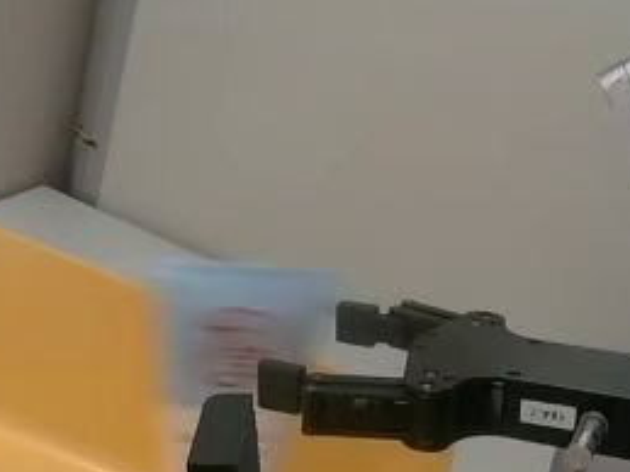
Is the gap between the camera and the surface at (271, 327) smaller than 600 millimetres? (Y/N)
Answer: Y
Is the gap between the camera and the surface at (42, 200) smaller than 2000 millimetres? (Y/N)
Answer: Y
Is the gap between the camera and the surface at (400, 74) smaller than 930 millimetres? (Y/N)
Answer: Y
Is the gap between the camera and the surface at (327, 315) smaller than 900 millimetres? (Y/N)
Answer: Y
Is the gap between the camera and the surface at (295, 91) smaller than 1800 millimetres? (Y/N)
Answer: Y
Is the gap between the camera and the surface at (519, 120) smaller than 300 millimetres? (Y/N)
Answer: N
